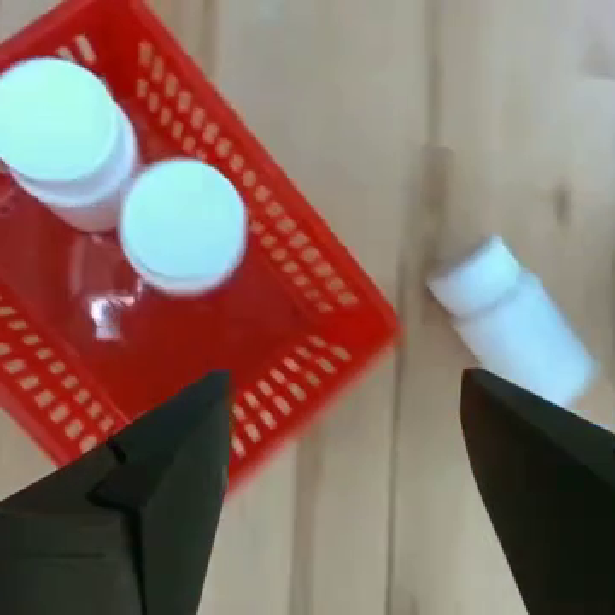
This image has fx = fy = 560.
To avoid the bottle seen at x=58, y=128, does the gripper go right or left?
right

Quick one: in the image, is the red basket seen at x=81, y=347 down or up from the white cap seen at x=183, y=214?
down

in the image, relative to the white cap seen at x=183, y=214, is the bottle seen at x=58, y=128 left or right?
left

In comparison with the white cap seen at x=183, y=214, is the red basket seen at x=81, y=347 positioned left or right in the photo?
left

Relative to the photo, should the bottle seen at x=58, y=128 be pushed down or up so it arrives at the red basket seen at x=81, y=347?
down

